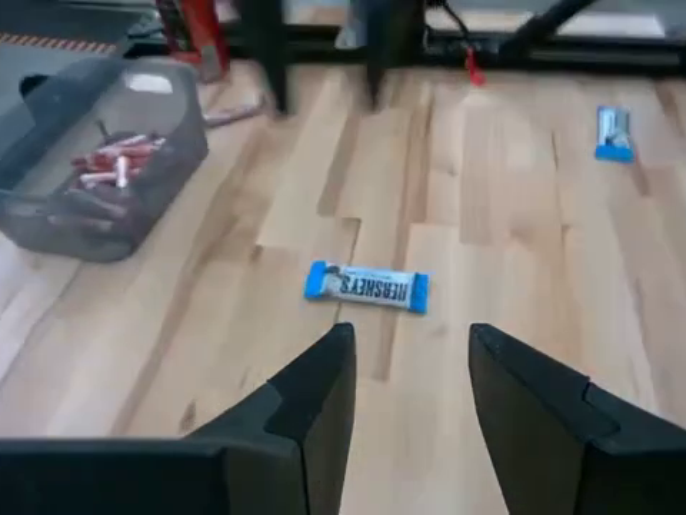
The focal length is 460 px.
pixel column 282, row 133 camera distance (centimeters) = 51.8
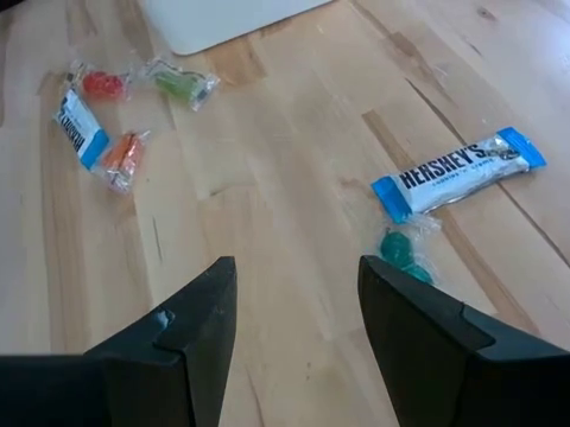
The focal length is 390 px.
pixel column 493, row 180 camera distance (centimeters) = 22.6
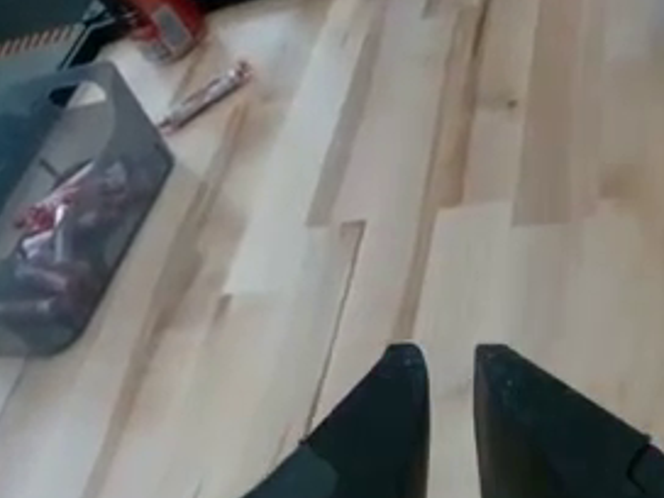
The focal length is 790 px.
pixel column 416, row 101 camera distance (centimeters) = 50.2
